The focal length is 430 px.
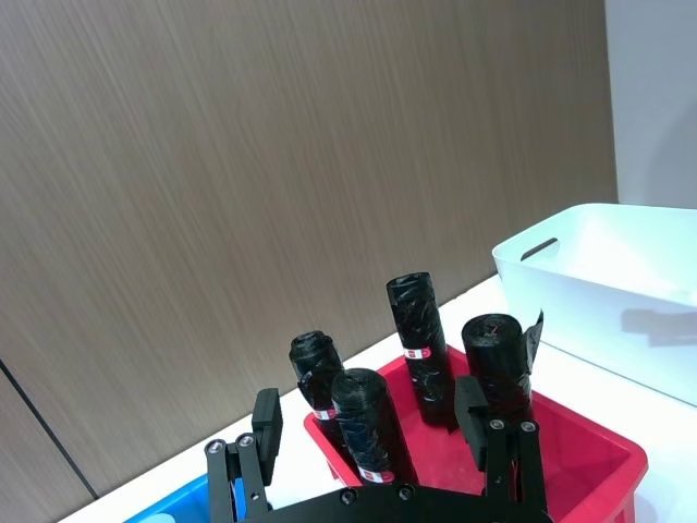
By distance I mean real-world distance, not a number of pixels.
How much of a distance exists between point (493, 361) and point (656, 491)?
0.606 feet

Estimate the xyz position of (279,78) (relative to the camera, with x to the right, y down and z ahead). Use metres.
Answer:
(-0.086, -0.216, 0.523)

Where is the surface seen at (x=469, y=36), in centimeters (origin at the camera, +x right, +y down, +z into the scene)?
(17.7, -32.4, 63.0)

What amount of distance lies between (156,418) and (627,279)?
657 mm

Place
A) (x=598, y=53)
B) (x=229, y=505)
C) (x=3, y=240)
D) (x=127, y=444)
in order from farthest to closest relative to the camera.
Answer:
1. (x=598, y=53)
2. (x=127, y=444)
3. (x=3, y=240)
4. (x=229, y=505)

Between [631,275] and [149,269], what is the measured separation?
0.63 meters

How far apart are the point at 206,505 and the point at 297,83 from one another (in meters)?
0.47

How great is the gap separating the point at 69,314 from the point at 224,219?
199 mm

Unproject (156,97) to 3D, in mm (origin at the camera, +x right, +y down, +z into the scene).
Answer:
(-213, -174, 469)

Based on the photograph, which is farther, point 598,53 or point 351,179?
point 598,53

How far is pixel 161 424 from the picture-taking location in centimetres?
53.4

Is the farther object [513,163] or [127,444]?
[513,163]

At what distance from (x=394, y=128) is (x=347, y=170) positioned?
0.308ft

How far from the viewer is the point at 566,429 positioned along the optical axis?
1.123 feet

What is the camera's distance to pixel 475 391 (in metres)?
0.17

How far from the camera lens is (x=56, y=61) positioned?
42.5 centimetres

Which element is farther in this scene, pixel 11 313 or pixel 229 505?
pixel 11 313

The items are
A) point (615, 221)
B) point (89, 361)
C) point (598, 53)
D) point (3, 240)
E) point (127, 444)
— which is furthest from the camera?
point (598, 53)

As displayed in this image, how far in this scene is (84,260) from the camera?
1.529ft

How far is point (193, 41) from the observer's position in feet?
1.56

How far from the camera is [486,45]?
0.65m

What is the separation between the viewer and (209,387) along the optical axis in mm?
554

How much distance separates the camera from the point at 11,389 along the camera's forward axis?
456 mm
